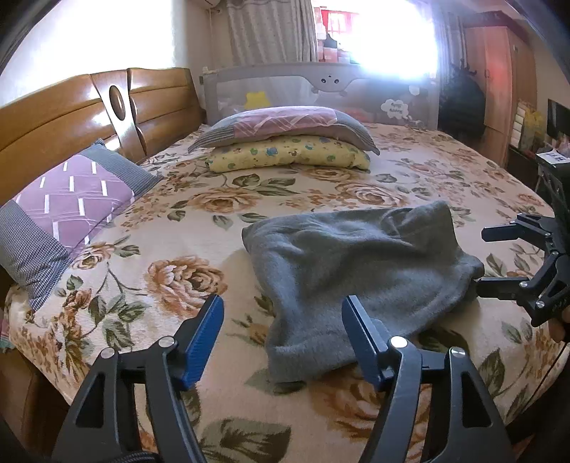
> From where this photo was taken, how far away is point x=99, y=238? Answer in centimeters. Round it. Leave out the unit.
42
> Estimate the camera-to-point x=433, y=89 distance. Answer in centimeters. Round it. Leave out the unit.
115
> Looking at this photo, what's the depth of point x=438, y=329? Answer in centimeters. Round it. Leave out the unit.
20
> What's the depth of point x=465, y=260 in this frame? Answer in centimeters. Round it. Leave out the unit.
23
